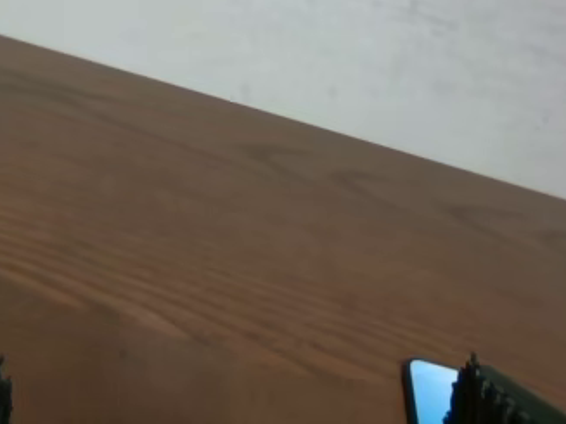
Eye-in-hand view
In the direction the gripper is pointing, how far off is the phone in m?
Something like 0.178 metres.

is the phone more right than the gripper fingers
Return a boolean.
true

